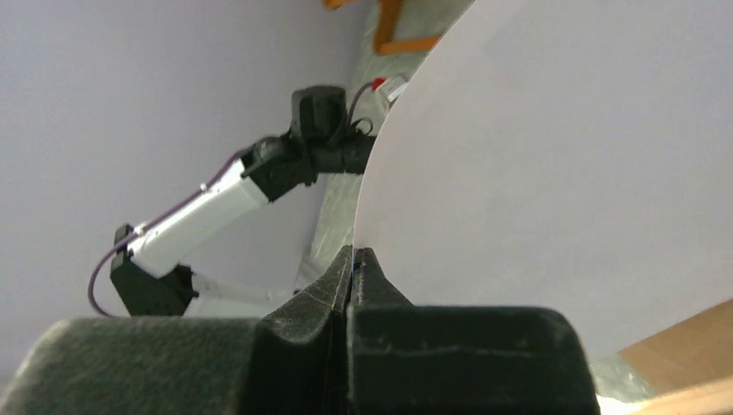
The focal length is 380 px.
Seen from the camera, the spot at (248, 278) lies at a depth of 94.1 centimetres.
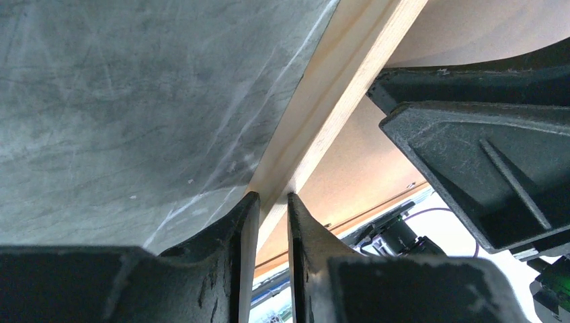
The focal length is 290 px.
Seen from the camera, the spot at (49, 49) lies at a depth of 6.1 centimetres.
